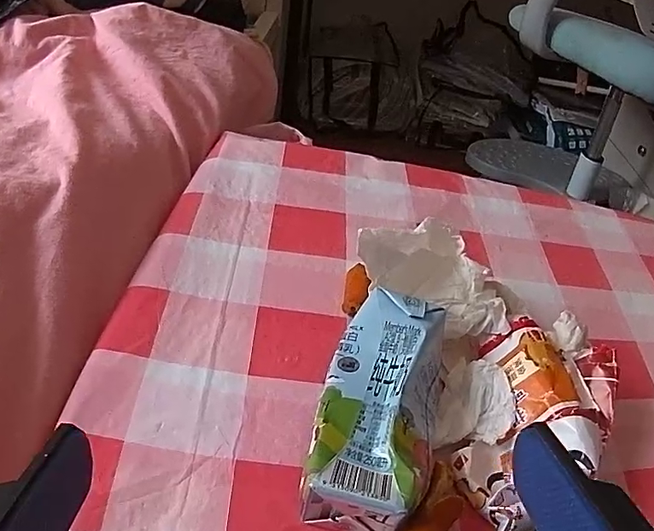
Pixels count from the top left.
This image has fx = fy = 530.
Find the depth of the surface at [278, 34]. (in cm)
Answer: Somewhere near 105.6 cm.
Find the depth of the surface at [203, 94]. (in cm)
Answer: Somewhere near 50.3 cm.
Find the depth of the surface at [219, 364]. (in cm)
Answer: Somewhere near 28.9 cm.
